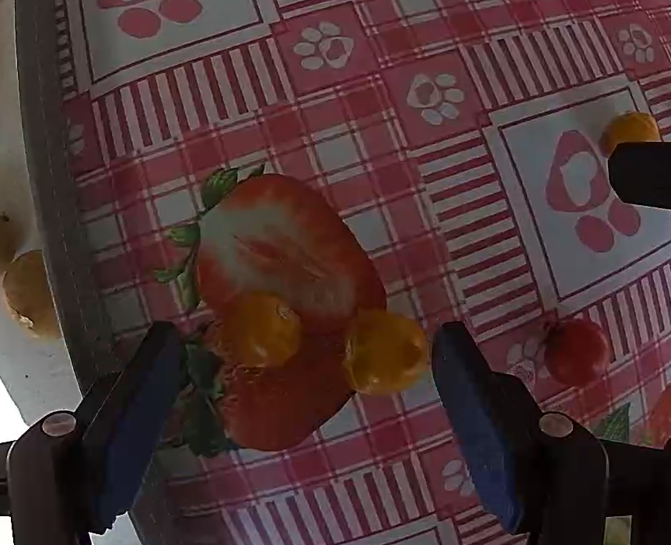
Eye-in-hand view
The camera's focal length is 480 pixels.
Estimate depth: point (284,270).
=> About 0.146 m.
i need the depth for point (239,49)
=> About 0.145 m.
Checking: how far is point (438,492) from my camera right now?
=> About 0.149 m.
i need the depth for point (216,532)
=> About 0.145 m.
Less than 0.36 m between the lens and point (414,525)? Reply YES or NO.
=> YES.
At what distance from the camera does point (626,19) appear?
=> About 0.153 m.
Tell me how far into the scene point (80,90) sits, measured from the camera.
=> About 0.142 m.
